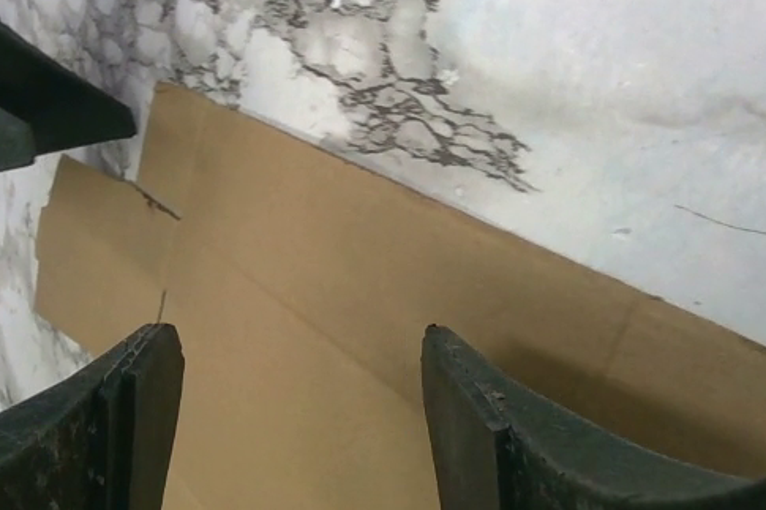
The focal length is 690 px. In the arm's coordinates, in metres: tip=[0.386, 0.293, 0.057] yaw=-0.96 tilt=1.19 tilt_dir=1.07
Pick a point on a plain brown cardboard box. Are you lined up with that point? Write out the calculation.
Plain brown cardboard box: pixel (270, 248)
Going straight down, the gripper lands at: (425, 336)
Error right in the image ~ -0.063 m
Error up in the image ~ 0.028 m
Image right, in the arm's axes = (cos(yaw), sin(yaw)) = (cos(-0.96), sin(-0.96)) = (0.574, -0.819)
Image up, in the arm's axes = (-sin(yaw), cos(yaw)) = (0.819, 0.574)
Move = error right * image right + error up * image up = -0.063 * (0.574, -0.819) + 0.028 * (0.819, 0.574) = (-0.013, 0.068) m
New position = tip + move = (0.386, 0.293) + (-0.013, 0.068) = (0.373, 0.361) m
Distance to move = sqrt((-0.013)**2 + 0.068**2) = 0.069 m
Lined up (within 0.02 m)? 0.069 >= 0.02, so no
